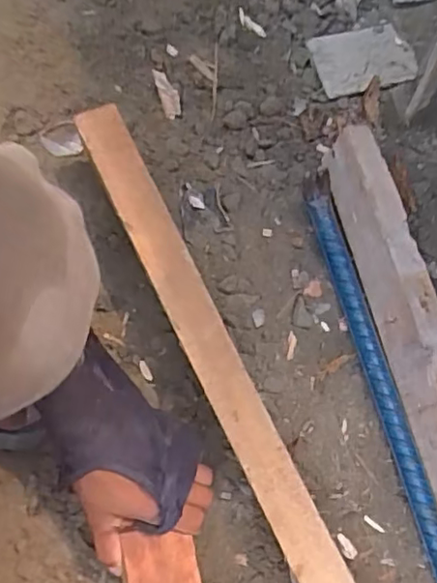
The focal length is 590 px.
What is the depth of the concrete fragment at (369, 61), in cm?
74.7
